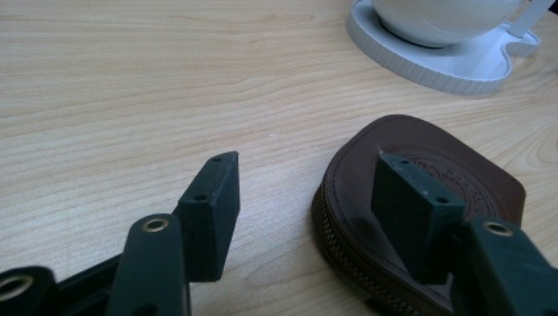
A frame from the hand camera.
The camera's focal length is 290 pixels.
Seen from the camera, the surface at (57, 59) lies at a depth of 7.0 inches.
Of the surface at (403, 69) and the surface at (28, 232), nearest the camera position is the surface at (28, 232).
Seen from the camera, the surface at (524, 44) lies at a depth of 12.9 inches.
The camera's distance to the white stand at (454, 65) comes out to 10.2 inches.
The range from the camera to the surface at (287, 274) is 4.8 inches.
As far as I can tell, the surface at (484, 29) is 9.6 inches from the camera.
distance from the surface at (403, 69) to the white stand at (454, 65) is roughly 2.1 inches
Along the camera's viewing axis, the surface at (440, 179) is 5.4 inches out.
